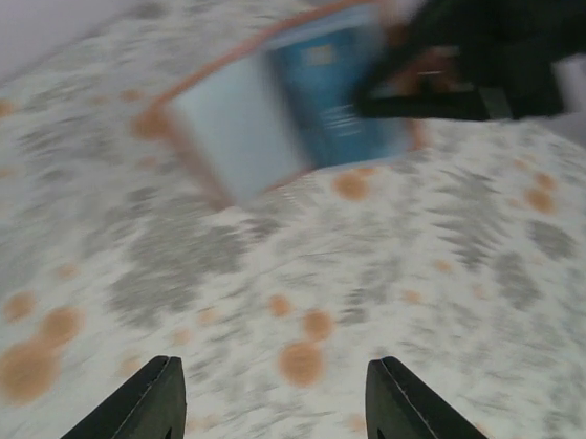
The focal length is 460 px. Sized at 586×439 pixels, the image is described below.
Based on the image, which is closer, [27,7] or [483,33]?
[483,33]

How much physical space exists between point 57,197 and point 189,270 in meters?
0.149

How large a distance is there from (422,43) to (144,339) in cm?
30.2

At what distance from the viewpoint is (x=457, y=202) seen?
0.548m

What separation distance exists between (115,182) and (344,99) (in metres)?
0.280

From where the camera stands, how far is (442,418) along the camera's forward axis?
6.7 centimetres

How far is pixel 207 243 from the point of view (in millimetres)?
437

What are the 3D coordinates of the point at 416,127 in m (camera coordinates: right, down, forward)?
(0.075, -0.056, 0.281)

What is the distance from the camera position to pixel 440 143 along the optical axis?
1.978 feet

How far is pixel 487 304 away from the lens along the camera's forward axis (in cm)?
47.5

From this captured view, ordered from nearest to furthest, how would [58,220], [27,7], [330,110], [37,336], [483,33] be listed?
[483,33] → [330,110] → [37,336] → [58,220] → [27,7]

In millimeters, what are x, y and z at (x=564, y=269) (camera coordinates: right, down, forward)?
(307, 57, 528)

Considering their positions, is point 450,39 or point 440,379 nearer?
point 450,39

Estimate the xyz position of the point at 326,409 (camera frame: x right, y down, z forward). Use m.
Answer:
(0.027, 0.157, 0.376)

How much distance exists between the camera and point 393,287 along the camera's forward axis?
45.9 centimetres

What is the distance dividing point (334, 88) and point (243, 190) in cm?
8.8

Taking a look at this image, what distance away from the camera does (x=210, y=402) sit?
357 mm

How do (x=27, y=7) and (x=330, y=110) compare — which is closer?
(x=330, y=110)

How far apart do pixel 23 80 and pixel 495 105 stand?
19.68 inches

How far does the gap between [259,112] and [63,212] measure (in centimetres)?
25.0

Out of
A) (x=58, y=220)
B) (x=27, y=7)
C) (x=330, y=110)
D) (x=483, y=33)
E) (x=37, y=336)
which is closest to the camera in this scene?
(x=483, y=33)

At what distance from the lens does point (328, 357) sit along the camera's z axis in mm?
401

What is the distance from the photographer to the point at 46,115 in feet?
1.569
